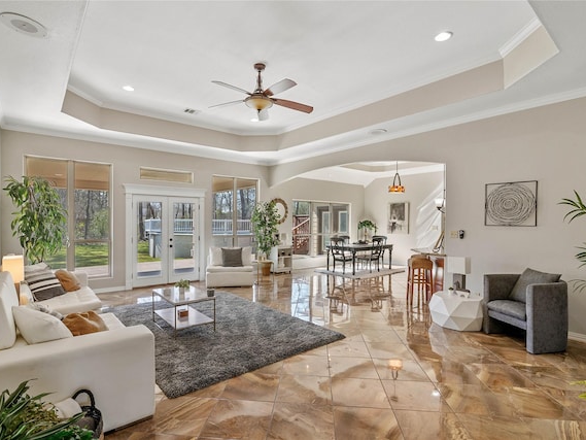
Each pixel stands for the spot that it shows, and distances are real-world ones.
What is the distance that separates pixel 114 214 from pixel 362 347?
524 centimetres

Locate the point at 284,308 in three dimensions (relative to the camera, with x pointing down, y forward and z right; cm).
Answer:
(144, 531, -14)

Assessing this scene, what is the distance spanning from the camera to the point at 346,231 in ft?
37.1

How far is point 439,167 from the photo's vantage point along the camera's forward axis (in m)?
9.53

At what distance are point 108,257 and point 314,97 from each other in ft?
16.2

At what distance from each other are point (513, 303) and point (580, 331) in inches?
34.2

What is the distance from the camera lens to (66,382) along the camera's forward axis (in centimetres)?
205

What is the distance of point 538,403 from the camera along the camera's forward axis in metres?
2.68

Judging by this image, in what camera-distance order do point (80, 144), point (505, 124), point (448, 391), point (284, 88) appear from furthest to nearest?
point (80, 144), point (505, 124), point (284, 88), point (448, 391)

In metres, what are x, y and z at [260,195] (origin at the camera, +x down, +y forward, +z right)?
(-0.66, 8.66, -0.89)

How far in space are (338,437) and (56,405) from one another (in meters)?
1.80

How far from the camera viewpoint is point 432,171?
9.85 metres

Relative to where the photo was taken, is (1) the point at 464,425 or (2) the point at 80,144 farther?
(2) the point at 80,144

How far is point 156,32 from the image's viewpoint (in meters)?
3.35

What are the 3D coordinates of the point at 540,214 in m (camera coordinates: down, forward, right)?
(-0.07, 4.32, 3.17)

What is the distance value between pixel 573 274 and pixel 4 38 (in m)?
6.37

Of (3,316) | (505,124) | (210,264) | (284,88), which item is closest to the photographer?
(3,316)

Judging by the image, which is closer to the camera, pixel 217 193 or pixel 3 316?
pixel 3 316

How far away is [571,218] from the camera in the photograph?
408cm

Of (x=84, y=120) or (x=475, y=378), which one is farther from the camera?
(x=84, y=120)

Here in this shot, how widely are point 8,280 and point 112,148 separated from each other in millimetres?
3818

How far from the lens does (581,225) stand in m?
4.04

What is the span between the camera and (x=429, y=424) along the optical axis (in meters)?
2.40
